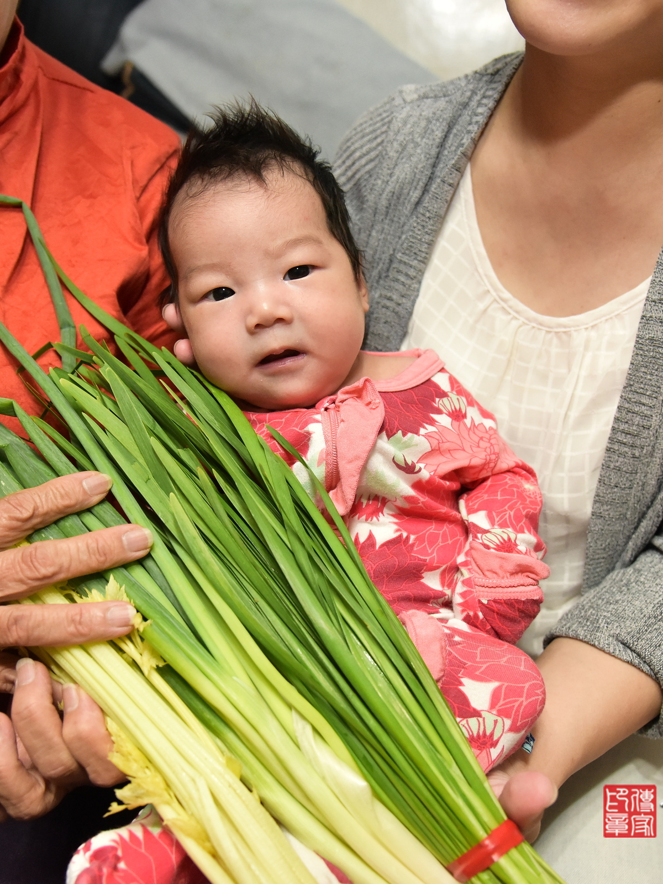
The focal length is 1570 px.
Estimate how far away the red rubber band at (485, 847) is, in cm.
63.7
